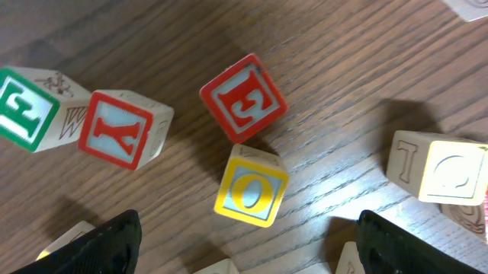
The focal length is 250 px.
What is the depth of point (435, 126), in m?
0.141
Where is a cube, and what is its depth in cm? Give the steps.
Position in the image: (255, 181)
Edges: (223, 177), (283, 195)
Span in pixels = √((283 - 223)² + (195 - 177)²) = 63 px
Real span ≈ 3.0 cm
Depth = focal length · real span / span in pixels = 250 · 3.0 / 63 = 11.9 cm
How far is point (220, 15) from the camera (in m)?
0.133
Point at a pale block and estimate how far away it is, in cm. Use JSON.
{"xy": [438, 167], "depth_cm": 11.4}
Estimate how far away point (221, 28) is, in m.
0.134
